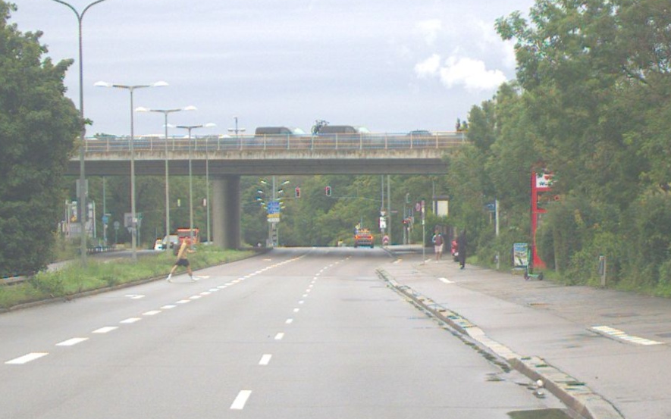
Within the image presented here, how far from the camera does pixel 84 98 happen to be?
216 ft

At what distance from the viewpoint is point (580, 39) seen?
6441 centimetres

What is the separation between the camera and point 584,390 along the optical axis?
25610 millimetres

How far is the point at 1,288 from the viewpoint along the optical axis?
55.6 metres

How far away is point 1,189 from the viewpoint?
67.6 meters

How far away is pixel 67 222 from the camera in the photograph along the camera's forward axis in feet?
218

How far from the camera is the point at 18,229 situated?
6489cm

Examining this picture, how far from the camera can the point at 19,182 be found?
2598 inches

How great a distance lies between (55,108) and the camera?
65849mm
